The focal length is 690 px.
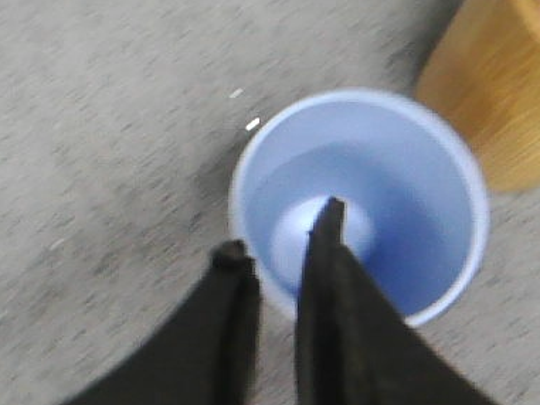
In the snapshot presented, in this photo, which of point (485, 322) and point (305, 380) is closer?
point (305, 380)

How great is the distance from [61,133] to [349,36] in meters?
0.15

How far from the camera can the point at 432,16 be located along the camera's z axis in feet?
1.13

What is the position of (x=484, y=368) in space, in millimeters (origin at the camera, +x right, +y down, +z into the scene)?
(93, 72, 309)

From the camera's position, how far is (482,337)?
312 mm

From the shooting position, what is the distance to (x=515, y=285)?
1.042ft

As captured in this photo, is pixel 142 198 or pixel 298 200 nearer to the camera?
pixel 298 200

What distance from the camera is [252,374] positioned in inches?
4.41

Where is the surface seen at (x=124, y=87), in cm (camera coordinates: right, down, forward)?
(-7.0, -5.5, 33.0)

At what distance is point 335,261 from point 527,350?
0.23 metres

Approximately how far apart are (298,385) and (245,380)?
1.3cm

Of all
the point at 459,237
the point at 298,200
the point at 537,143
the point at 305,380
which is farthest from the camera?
the point at 298,200

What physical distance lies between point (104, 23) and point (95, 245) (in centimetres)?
10.9

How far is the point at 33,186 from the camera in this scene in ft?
1.04

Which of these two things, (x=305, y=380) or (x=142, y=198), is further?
(x=142, y=198)

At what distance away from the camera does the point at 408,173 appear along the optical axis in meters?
0.25

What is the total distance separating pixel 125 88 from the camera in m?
0.33

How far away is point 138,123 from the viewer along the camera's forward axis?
32.7 centimetres

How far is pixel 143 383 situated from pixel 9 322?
0.25m

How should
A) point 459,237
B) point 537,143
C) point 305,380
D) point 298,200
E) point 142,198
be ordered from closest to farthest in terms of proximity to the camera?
point 305,380 < point 459,237 < point 537,143 < point 298,200 < point 142,198

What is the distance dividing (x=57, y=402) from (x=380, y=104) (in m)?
0.19

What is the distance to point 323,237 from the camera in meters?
0.12

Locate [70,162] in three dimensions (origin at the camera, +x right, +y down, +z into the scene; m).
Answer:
(-0.091, -0.019, 0.322)
